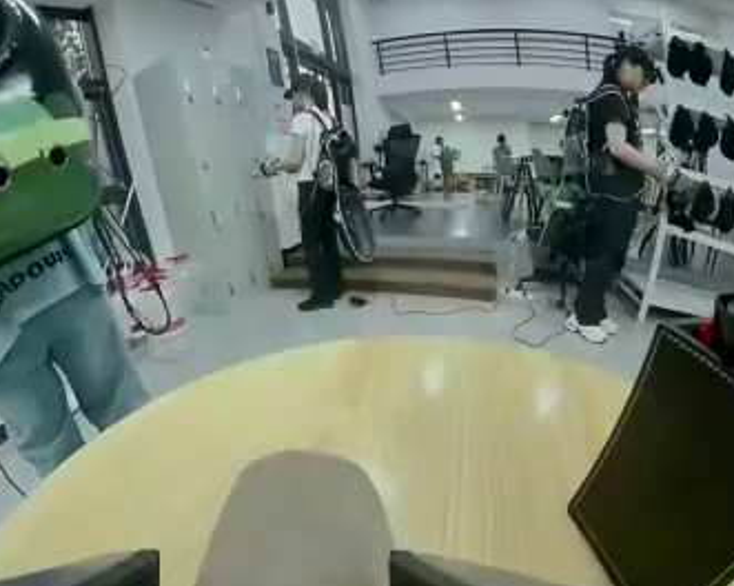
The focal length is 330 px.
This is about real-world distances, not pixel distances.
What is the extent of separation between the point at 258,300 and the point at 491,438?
8.481ft

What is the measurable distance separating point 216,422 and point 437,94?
266.93 inches

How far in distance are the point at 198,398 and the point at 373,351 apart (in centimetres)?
17.5

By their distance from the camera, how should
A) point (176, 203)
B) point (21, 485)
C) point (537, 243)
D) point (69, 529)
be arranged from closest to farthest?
point (69, 529) < point (21, 485) < point (176, 203) < point (537, 243)

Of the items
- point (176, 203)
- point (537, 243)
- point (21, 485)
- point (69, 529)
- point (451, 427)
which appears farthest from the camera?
point (537, 243)

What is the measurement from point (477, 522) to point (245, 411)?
0.188 metres

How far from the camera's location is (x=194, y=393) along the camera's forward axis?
0.866 ft

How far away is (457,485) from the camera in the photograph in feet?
0.622

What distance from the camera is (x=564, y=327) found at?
210.2cm

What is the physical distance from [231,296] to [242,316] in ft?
0.637

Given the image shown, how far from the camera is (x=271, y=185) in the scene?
9.442 feet

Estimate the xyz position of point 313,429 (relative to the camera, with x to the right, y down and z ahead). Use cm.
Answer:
(-3.6, 10.0, 23.1)

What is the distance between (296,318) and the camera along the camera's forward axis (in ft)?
7.445

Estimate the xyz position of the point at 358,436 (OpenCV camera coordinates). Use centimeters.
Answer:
(-0.3, 10.0, 22.6)

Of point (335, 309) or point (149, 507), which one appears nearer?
point (149, 507)

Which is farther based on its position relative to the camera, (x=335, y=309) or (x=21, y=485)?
(x=335, y=309)

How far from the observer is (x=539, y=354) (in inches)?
13.55

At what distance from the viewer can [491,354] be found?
338 millimetres

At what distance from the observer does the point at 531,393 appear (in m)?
0.279

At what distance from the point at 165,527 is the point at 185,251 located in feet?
8.212

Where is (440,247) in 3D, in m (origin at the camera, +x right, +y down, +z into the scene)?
(0.616, -0.387, 2.993)

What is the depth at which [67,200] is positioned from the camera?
1.032 ft

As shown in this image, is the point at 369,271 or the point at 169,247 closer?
the point at 169,247
